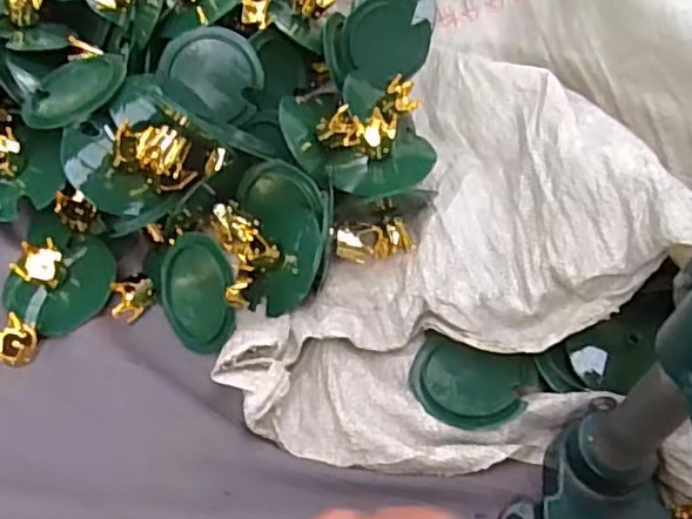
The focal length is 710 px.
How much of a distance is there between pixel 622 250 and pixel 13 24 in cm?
45.4

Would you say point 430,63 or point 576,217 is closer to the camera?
point 576,217

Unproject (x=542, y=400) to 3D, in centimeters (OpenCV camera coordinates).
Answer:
(12.1, 8.7, 43.3)

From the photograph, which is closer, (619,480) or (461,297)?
(619,480)

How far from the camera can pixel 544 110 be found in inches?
19.31

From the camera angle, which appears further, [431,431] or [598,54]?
[598,54]

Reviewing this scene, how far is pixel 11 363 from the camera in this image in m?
0.435

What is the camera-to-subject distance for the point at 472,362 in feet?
1.498

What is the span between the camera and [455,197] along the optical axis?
50.7 cm

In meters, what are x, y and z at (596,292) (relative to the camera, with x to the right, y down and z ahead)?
(0.153, 0.021, 0.432)

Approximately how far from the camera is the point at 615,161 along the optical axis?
0.426 m

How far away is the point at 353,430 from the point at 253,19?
1.039 feet

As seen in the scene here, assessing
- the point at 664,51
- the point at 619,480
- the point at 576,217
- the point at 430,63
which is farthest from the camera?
the point at 430,63

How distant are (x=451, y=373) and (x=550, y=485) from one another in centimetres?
8.8

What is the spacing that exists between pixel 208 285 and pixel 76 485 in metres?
0.135

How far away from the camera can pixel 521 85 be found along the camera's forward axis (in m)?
0.524

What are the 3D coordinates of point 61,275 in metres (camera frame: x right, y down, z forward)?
(-0.182, 0.010, 0.451)

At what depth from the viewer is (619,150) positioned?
0.434 m

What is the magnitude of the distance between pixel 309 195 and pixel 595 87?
25.3 cm

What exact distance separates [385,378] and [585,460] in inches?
5.04

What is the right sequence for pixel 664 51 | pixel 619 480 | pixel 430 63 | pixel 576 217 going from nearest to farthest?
pixel 619 480, pixel 576 217, pixel 664 51, pixel 430 63

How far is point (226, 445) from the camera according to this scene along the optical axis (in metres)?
0.412

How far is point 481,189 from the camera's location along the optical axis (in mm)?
510
